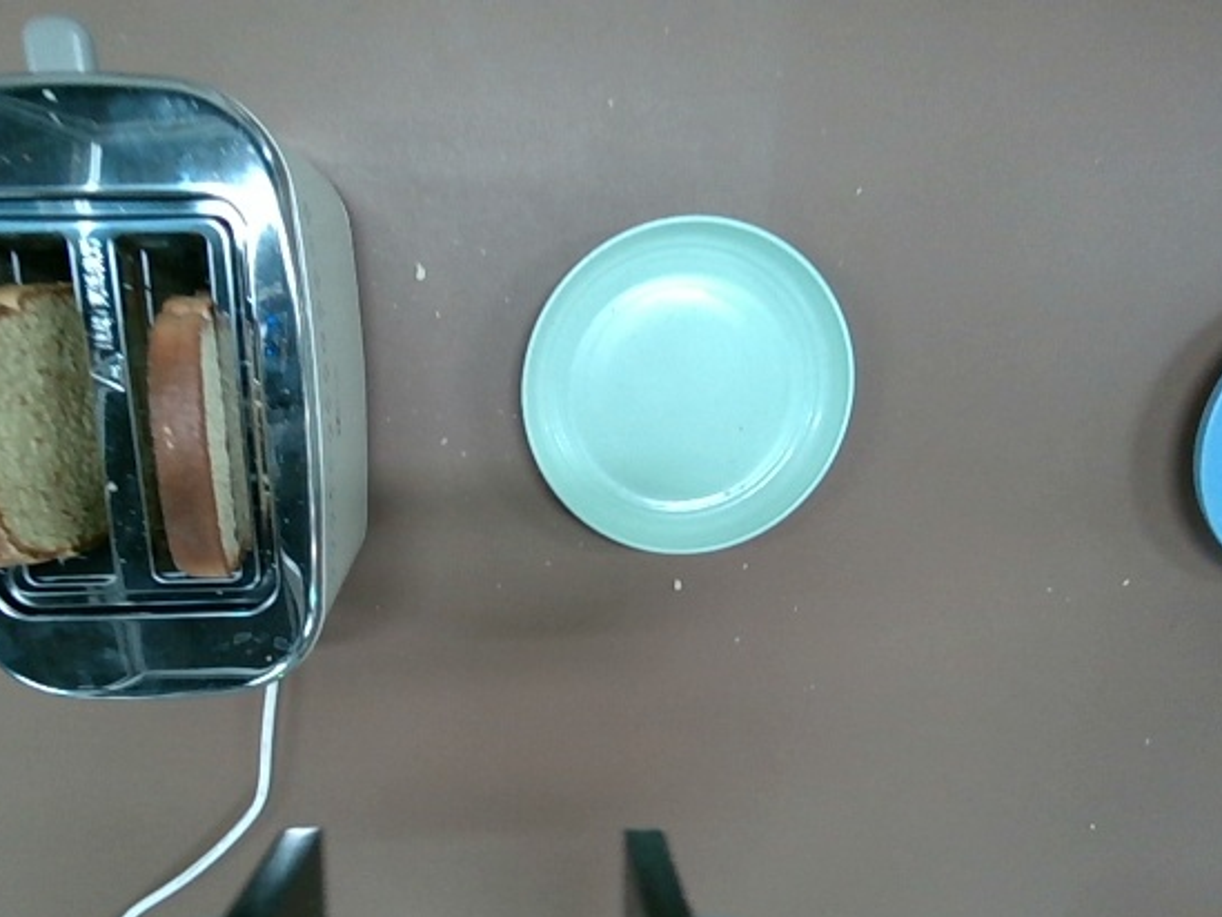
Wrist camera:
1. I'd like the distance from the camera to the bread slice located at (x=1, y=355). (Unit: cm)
30.7 centimeters
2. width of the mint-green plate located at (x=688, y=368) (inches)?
7.8 inches
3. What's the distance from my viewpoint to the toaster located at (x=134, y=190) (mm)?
316 millimeters
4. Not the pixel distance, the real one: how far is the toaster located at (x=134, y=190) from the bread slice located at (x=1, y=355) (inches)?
3.0 inches
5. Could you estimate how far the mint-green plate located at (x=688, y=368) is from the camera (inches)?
20.6 inches
